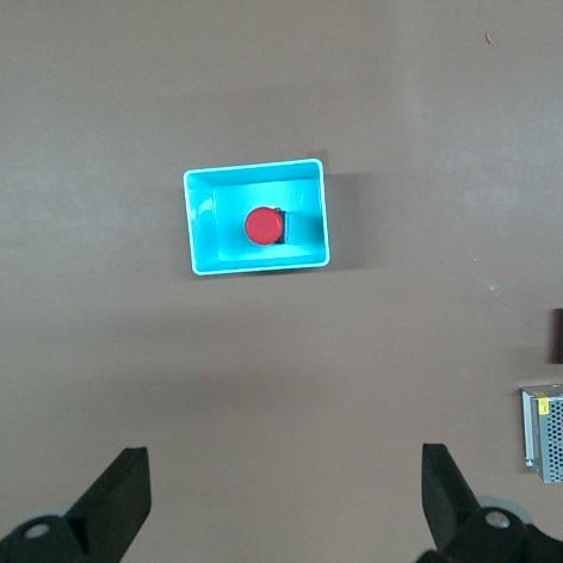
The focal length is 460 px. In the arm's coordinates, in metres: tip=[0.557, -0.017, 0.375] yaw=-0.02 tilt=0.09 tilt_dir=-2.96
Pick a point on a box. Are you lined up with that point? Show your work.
Box: at (200, 223)
Spot straight below the gripper: (336, 299)
Error right in the image ≈ -0.145 m
Error up in the image ≈ 0.092 m
Image right, in the arm's axes = (cos(yaw), sin(yaw)) = (cos(-0.02), sin(-0.02)) = (1.000, -0.020)
Image up, in the arm's axes = (-sin(yaw), cos(yaw)) = (0.020, 1.000)
Move = error right * image right + error up * image up = -0.145 * (1.000, -0.020) + 0.092 * (0.020, 1.000) = (-0.143, 0.095) m
New position = tip + move = (0.557, -0.017) + (-0.143, 0.095) = (0.414, 0.078) m
Length of the move = sqrt((-0.143)^2 + 0.095^2) = 0.172 m
Lined up (within 0.02 m)? 0.172 >= 0.02, so no
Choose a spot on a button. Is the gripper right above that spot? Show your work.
Button: at (263, 226)
Spot straight below the gripper: (336, 299)
Error right in the image ≈ -0.069 m
Error up in the image ≈ 0.088 m
Image right, in the arm's axes = (cos(yaw), sin(yaw)) = (cos(-0.02), sin(-0.02)) = (1.000, -0.020)
Image up, in the arm's axes = (-sin(yaw), cos(yaw)) = (0.020, 1.000)
Move = error right * image right + error up * image up = -0.069 * (1.000, -0.020) + 0.088 * (0.020, 1.000) = (-0.067, 0.089) m
New position = tip + move = (0.557, -0.017) + (-0.067, 0.089) = (0.490, 0.072) m
Length of the move = sqrt((-0.067)^2 + 0.089^2) = 0.111 m
Lined up (within 0.02 m)? 0.111 >= 0.02, so no
